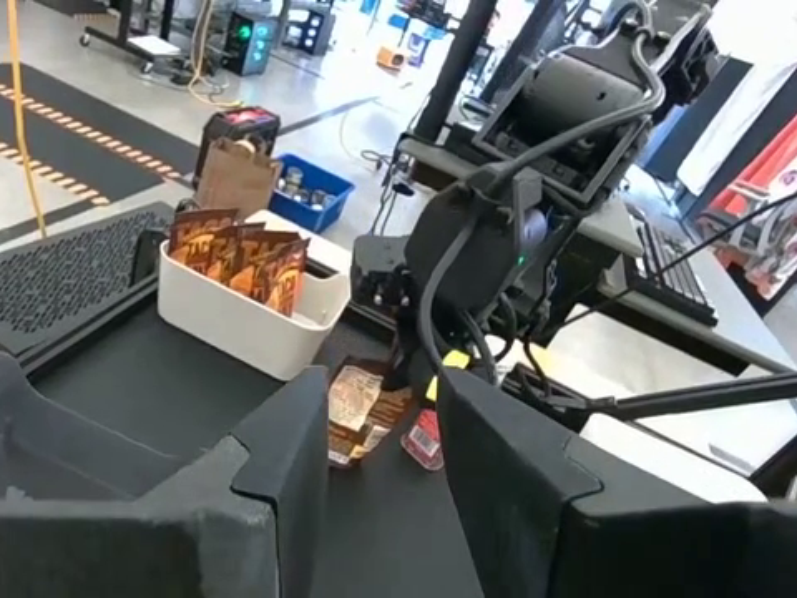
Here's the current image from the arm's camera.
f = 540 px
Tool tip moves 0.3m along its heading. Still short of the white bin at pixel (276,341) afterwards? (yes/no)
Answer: yes
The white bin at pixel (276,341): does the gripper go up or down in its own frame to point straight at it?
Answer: Go down.
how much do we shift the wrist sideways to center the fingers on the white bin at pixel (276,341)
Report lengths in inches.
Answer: Close to 2.6in to the left.
